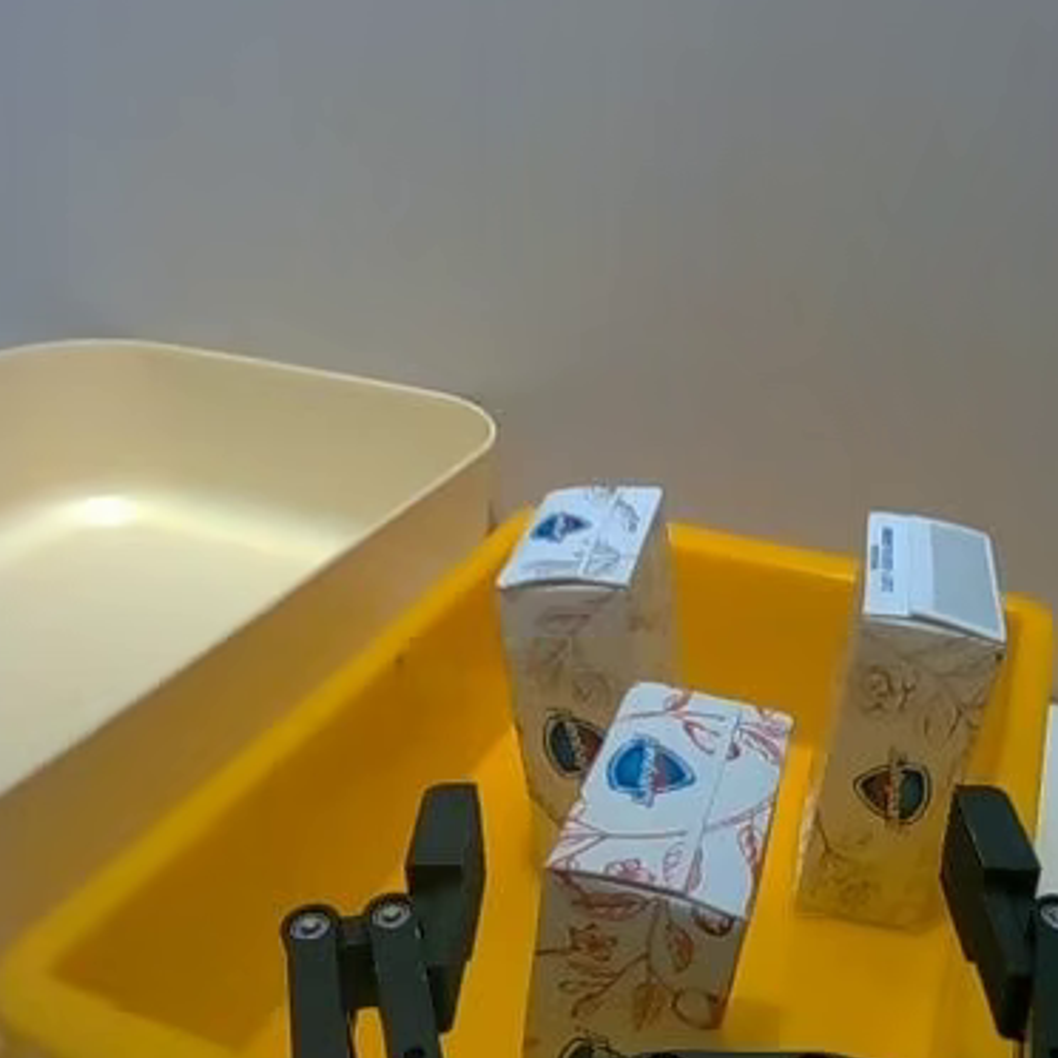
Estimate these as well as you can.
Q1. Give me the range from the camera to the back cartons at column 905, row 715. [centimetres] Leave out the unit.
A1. 27.8

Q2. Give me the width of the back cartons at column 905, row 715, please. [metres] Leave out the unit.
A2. 0.033

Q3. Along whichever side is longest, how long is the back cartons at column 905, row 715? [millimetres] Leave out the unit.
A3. 114

